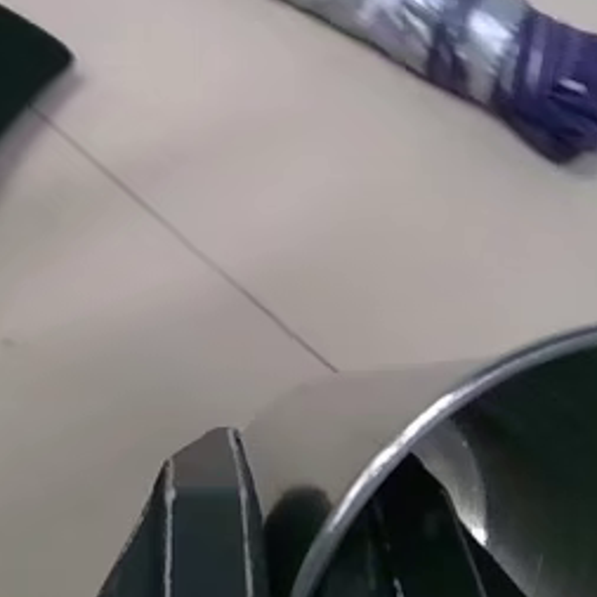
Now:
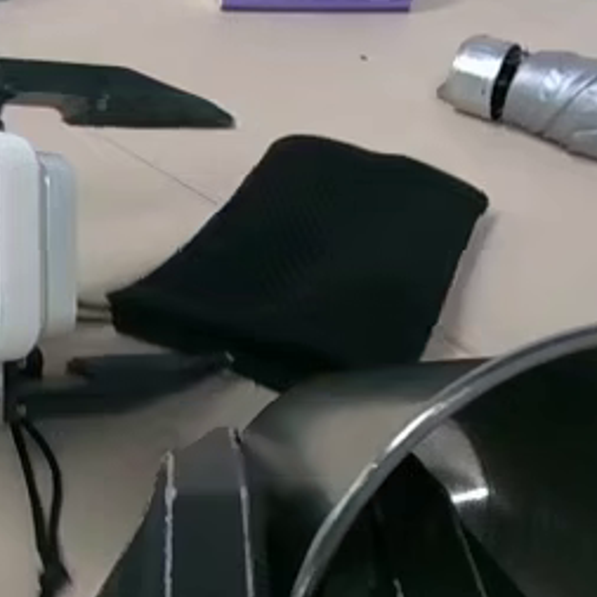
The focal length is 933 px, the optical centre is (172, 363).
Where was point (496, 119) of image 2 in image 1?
out of view
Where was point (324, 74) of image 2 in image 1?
out of view
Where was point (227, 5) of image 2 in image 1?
out of view
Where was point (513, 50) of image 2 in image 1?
out of view
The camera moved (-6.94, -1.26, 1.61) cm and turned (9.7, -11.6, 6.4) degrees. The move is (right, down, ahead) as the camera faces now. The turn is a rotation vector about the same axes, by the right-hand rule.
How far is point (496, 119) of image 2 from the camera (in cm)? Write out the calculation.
In image 1: out of view, so can't triangulate
Estimated depth ≈ 46.1 cm
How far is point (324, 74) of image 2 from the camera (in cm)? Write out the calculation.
In image 1: out of view, so can't triangulate
Estimated depth ≈ 49.8 cm
